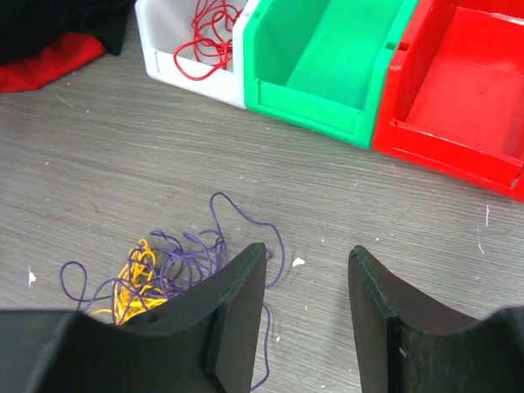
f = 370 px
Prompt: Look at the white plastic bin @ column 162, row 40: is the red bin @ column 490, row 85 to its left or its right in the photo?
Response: right

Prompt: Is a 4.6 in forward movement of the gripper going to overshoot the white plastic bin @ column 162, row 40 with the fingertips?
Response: no

